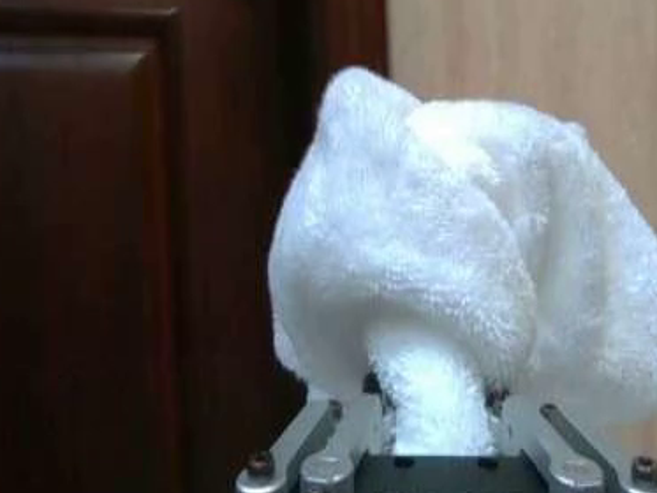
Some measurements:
The spot at (268, 419) and the spot at (555, 145) differ in depth, and the closer of them is the spot at (555, 145).
The towel near (487, 266) and the spot at (184, 282) differ in depth, and the closer of them is the towel near (487, 266).
The spot at (344, 486) and the spot at (22, 80) differ in depth, and the closer of them is the spot at (344, 486).
The spot at (587, 187) and the spot at (238, 120) differ in depth, and the closer of them is the spot at (587, 187).
The estimated distance from the spot at (555, 145) to the towel near (487, 266) is 5.2 cm.
